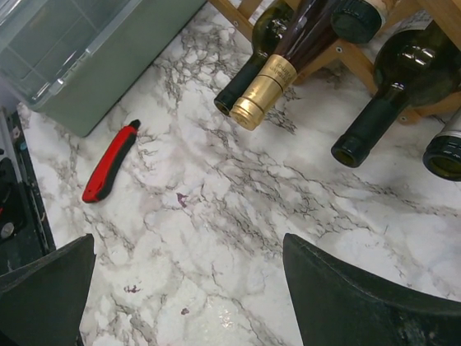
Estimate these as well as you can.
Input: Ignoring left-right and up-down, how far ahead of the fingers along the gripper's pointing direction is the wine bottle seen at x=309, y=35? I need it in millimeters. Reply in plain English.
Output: 204 mm from the fingertips.
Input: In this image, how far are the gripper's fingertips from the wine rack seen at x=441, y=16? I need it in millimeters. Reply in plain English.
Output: Something like 257 mm.
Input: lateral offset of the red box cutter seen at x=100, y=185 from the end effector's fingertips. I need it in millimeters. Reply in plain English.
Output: About 145 mm to the left, I think.
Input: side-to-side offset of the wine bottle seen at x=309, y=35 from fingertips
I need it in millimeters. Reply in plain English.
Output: Approximately 101 mm to the right.
